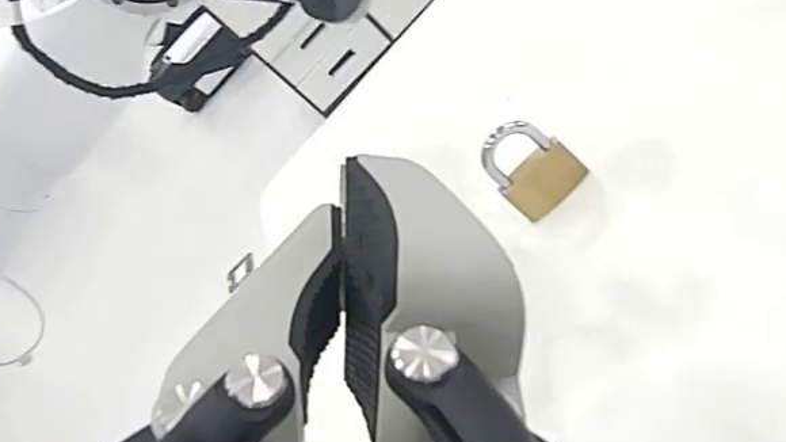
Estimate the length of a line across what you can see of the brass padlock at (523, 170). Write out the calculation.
Physical size ≈ 4.0 cm
Edges: (503, 191), (555, 140)
Size in pixels = √((555 − 503)² + (191 − 140)²) = 73 px
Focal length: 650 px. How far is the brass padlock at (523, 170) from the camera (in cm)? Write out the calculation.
Distance from the camera = focal length × physical size / size in pixels = 650 × 4.0 / 73 = 35.6 cm
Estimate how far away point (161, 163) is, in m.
3.581
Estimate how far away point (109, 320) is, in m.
2.883
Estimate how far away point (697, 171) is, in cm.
32.1
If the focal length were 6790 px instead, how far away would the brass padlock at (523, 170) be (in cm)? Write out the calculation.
Distance from the camera = focal length × physical size / size in pixels = 6790 × 4.0 / 73 = 372.1 cm
